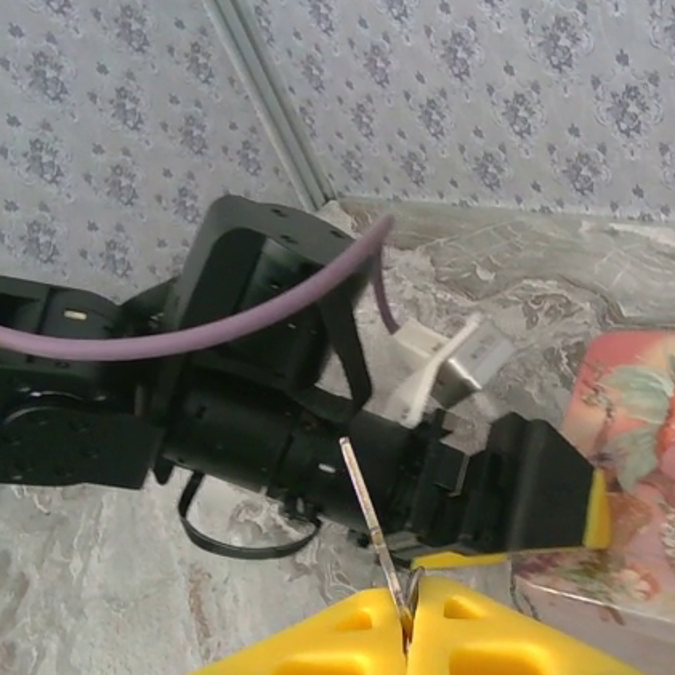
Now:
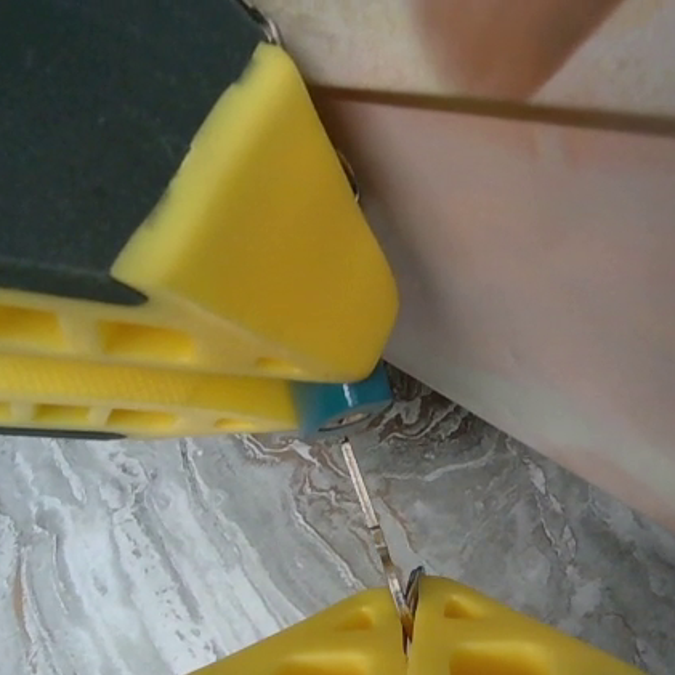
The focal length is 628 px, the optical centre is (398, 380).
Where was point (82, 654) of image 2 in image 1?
out of view
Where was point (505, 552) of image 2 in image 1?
out of view
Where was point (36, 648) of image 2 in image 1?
out of view
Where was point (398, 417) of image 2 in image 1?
hidden
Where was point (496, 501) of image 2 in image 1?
out of view
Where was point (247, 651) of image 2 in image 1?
on the gripper
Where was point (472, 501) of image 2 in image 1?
out of view
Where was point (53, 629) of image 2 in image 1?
out of view
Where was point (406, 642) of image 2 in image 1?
on the gripper
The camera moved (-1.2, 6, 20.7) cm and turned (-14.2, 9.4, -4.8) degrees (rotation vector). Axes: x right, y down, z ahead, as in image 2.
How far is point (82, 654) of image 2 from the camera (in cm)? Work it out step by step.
In image 1: out of view, so can't triangulate
Estimated depth ≈ 15.9 cm
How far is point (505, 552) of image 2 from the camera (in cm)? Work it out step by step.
In image 1: out of view, so can't triangulate
Estimated depth ≈ 15.5 cm
